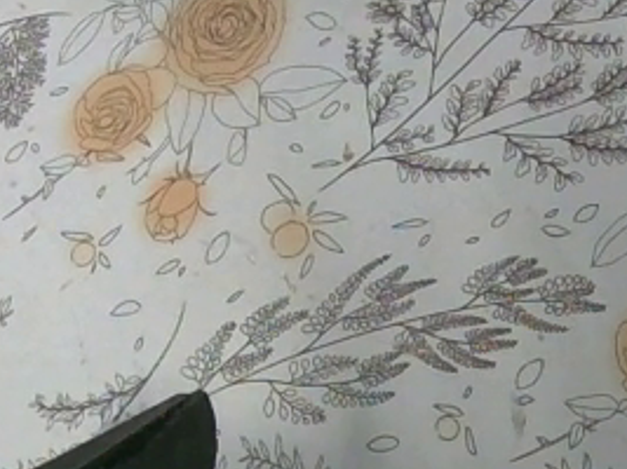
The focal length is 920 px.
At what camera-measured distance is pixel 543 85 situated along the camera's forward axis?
236 millimetres

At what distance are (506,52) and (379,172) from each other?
46 mm

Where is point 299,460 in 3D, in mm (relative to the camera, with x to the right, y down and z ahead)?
(-3, 56, 229)

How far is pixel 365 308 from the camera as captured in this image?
236 millimetres

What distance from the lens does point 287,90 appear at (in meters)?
0.267

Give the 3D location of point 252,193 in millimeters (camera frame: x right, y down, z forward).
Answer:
(-16, -11, 261)

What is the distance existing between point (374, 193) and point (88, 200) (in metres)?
0.088

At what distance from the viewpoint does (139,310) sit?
263 millimetres

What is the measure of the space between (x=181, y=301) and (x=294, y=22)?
86mm

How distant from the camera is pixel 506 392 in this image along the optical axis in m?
0.214

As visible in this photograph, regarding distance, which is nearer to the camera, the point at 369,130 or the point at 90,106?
the point at 369,130

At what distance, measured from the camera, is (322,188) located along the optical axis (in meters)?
0.252

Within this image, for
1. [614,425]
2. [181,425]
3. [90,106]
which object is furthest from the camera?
[90,106]

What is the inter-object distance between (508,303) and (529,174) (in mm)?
34

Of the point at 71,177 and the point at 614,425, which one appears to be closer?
the point at 614,425

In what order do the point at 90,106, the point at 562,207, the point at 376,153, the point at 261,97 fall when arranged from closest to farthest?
the point at 562,207 → the point at 376,153 → the point at 261,97 → the point at 90,106

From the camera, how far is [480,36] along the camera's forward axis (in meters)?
0.248

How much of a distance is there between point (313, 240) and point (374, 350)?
0.117ft

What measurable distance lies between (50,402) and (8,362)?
0.020 meters

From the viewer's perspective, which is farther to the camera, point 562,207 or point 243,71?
point 243,71

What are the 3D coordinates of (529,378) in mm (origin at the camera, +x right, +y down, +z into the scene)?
(51, 34, 213)

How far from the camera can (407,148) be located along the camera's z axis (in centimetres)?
24.6

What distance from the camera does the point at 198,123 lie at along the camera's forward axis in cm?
27.6
